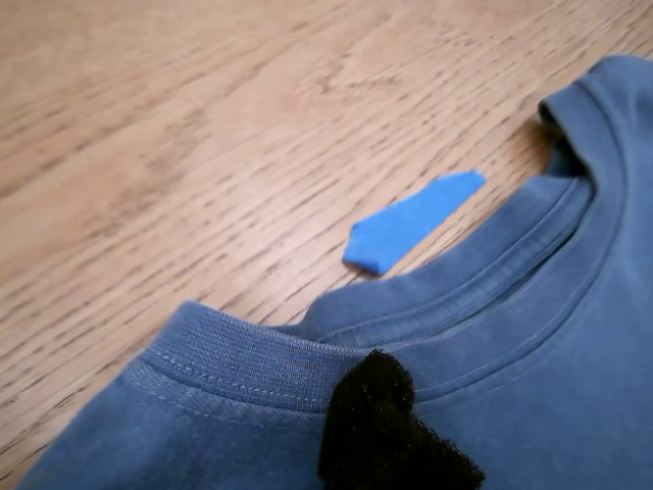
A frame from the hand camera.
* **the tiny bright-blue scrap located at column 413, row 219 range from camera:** 5.2 inches.
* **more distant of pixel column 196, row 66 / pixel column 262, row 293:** Pixel column 196, row 66.
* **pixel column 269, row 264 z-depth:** 4.7 inches.
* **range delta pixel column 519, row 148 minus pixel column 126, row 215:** 1.5 inches.
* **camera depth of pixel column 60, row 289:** 4.2 inches.
